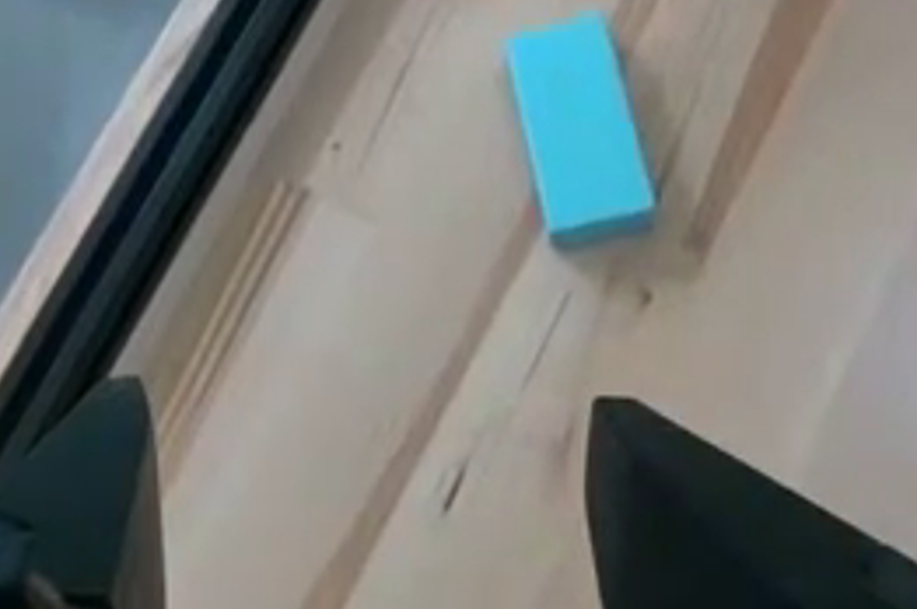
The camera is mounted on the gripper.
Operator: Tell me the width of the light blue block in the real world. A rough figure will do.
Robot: 31 millimetres.
